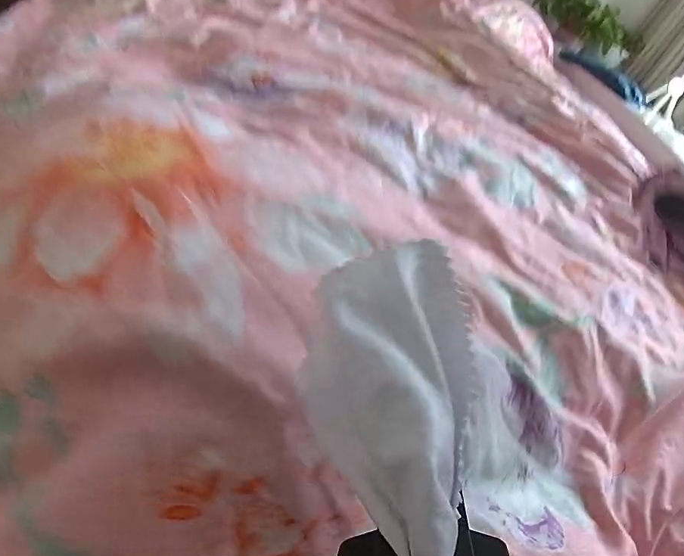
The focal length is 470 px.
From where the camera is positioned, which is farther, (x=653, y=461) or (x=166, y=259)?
(x=653, y=461)

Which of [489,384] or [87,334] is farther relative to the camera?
[489,384]

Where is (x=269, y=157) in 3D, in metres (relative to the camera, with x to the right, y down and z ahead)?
(-0.040, -0.066, 0.247)

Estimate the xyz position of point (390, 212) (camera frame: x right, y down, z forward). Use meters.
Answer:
(0.027, -0.037, 0.262)

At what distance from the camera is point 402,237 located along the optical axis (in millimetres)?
230

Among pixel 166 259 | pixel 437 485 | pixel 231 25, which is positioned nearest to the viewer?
pixel 437 485

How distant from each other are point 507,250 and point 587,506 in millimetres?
183

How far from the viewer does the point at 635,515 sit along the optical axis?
221 millimetres

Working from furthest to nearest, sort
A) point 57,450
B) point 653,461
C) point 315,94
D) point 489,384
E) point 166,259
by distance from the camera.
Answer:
1. point 315,94
2. point 653,461
3. point 489,384
4. point 166,259
5. point 57,450

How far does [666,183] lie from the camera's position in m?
0.202

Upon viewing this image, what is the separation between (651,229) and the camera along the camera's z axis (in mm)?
203

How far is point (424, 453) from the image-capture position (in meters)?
0.087

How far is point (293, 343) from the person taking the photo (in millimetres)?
144

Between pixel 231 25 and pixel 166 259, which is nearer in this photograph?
pixel 166 259

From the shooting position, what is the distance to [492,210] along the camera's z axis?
14.12 inches

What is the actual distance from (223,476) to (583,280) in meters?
0.326

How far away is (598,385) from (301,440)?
22.8 cm

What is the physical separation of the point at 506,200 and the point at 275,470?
0.332 meters

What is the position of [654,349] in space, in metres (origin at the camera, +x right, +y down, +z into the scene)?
(0.255, 0.049, 0.318)

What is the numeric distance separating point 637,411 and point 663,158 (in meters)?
1.076

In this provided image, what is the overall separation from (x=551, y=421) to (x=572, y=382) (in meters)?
0.046

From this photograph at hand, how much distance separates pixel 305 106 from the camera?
37.4cm

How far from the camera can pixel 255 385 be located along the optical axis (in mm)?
131
